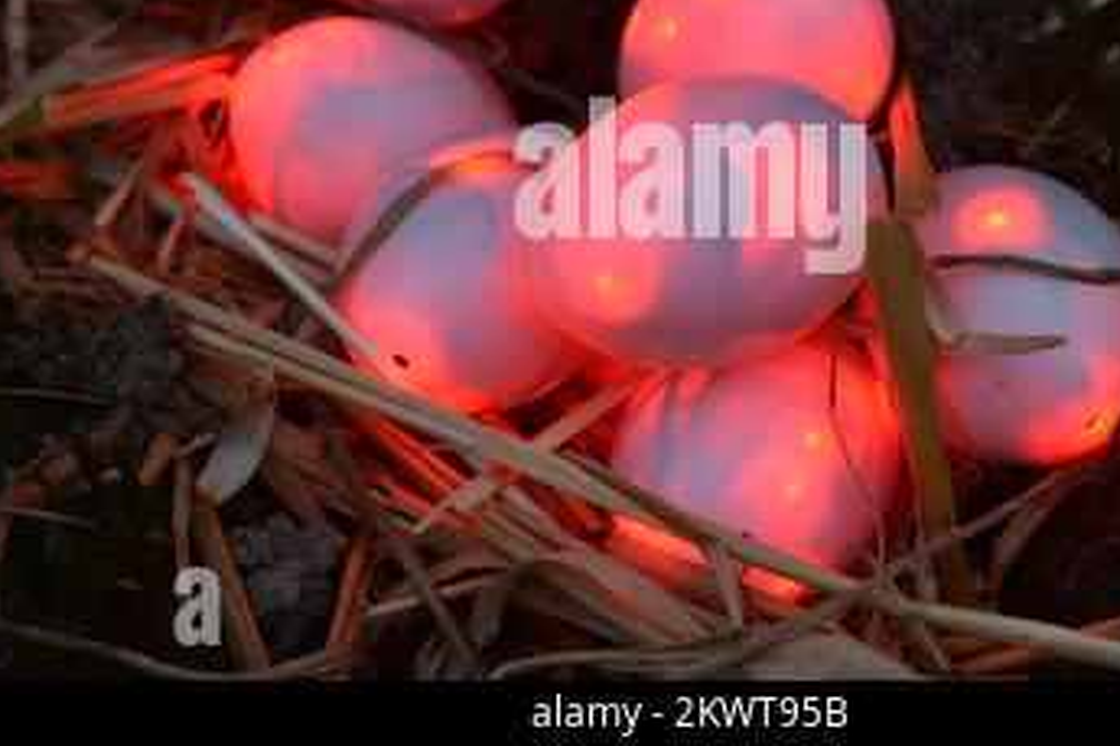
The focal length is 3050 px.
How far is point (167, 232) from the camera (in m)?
0.567
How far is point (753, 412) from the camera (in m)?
0.502
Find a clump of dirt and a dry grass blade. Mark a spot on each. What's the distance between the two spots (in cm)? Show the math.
Clump of dirt: pixel (288, 578), depth ≈ 49.6 cm
Dry grass blade: pixel (626, 493), depth ≈ 49.1 cm
Offset across the image ≈ 5.7 cm
Depth offset = 49.6 − 49.1 = 0.5 cm
Distance = √(offset across the image² + depth offset²) = √(5.7² + 0.5²) = 5.7 cm
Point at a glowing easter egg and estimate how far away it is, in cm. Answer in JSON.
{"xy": [704, 223], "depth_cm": 48.7}
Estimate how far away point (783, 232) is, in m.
0.488
